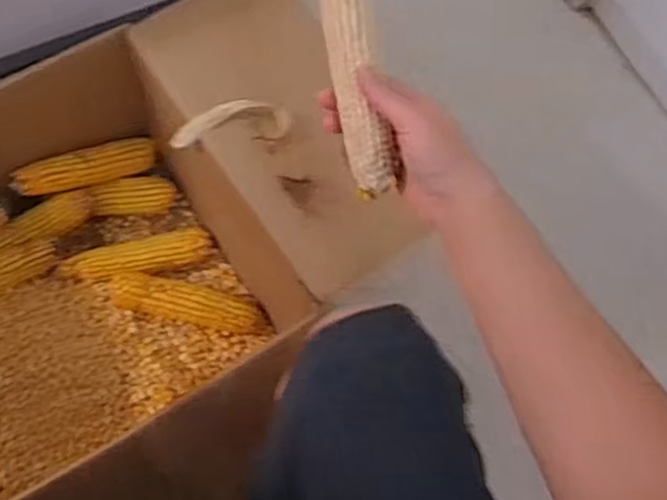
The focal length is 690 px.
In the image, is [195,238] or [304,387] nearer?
[304,387]

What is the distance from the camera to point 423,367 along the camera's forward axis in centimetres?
50.0

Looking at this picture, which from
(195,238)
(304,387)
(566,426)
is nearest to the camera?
(566,426)

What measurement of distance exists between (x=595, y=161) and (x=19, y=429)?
1.121 metres

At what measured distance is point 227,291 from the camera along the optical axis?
0.978m

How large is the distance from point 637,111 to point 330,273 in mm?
797

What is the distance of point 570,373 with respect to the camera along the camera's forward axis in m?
0.438

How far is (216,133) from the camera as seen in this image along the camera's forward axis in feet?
2.464

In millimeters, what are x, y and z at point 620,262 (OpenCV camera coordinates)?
(519, 24, 1443)

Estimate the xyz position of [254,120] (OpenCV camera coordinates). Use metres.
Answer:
(-0.090, -0.142, 0.761)

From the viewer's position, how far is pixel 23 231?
0.884 metres

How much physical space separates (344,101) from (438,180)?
0.093m

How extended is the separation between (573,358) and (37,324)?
0.681 meters

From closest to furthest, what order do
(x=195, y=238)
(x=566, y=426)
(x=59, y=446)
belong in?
(x=566, y=426), (x=59, y=446), (x=195, y=238)

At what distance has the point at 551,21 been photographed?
137.2 centimetres

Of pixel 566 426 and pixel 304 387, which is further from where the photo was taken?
pixel 304 387

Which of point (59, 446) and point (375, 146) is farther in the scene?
point (59, 446)

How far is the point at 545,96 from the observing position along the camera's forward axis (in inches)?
56.82

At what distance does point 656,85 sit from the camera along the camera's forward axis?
49.86 inches

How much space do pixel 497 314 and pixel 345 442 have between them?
0.131 m

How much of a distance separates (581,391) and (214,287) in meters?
0.624

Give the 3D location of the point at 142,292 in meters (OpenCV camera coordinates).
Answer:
(-0.253, 0.056, 0.886)

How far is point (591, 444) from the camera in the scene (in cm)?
42.4
